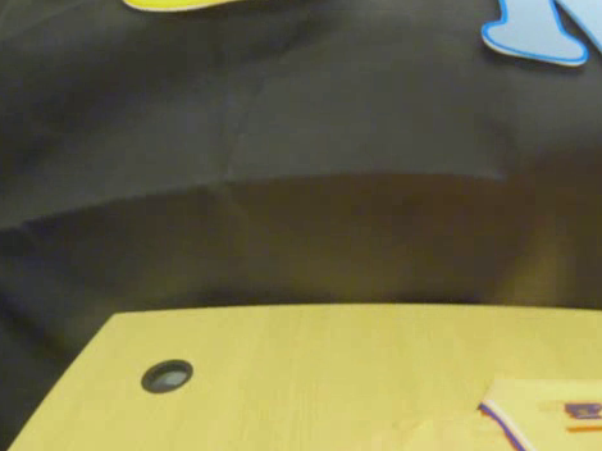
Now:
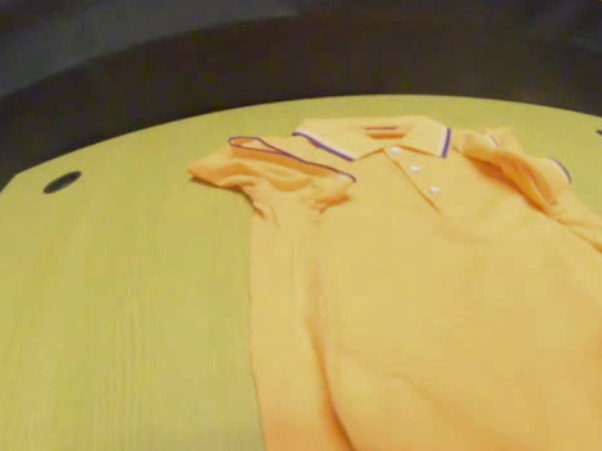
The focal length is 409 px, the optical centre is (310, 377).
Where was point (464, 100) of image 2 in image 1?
out of view
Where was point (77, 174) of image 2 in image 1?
[188, 370]
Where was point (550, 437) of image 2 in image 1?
out of view
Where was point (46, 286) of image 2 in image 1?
out of view
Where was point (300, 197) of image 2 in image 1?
out of view
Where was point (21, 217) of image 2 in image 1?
[104, 414]
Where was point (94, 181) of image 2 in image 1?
[208, 395]
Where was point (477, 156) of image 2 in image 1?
out of view
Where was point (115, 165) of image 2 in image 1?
[240, 373]
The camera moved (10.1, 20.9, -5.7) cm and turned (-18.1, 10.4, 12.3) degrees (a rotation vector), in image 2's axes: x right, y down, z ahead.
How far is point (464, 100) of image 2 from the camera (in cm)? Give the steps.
Match in image 1: out of view, so can't triangulate
Depth ≈ 51.0 cm
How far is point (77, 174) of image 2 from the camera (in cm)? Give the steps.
Match in image 1: (188, 370)
Lens distortion: too large to triangulate
Depth ≈ 42.5 cm
